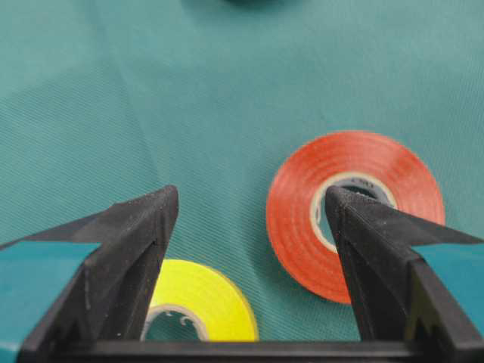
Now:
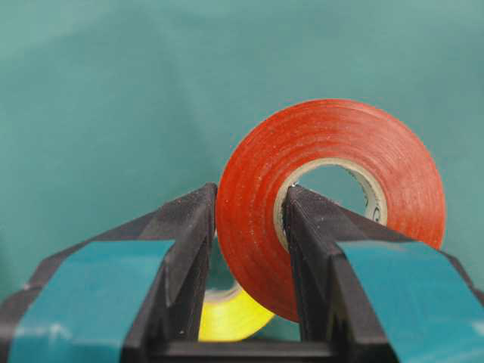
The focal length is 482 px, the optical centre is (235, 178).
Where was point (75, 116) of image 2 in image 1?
[20, 172]
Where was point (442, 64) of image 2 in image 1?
[426, 101]
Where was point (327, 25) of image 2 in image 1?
[296, 63]
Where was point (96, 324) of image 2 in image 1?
on the gripper
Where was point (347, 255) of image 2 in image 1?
on the gripper
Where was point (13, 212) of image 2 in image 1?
out of view
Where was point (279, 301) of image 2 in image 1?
moved
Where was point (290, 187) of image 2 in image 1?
moved
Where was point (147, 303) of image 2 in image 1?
on the gripper
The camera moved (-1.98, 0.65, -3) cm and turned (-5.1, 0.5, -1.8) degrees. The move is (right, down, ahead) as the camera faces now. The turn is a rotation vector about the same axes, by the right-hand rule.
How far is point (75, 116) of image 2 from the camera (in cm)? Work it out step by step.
Match in image 1: (20, 172)
Lens distortion: small
Without the rotation = (20, 172) rotated by (5.1, -0.5, 1.8) degrees = (15, 122)
Disparity in x = 15 - 75 = -60 px
Pixels from centre = 15 - 235 = -220 px
Depth = (focal length * move right - pixels from centre * move ahead) / disparity = (482 * (-1.98) - (-220) * (-3)) / (-60) = (-954.36 - 660) / (-60) = -1614.36 / (-60) = 26.9 cm
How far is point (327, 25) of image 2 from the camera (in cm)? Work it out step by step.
Match in image 1: (296, 63)
Lens distortion: small
Without the rotation = (296, 63) rotated by (5.1, -0.5, 1.8) degrees = (298, 19)
Disparity in x = 298 - 327 = -29 px
Pixels from centre = 298 - 235 = 63 px
Depth = (focal length * move right - pixels from centre * move ahead) / disparity = (482 * (-1.98) - 63 * (-3)) / (-29) = (-954.36 - (-189)) / (-29) = -765.36 / (-29) = 26.4 cm
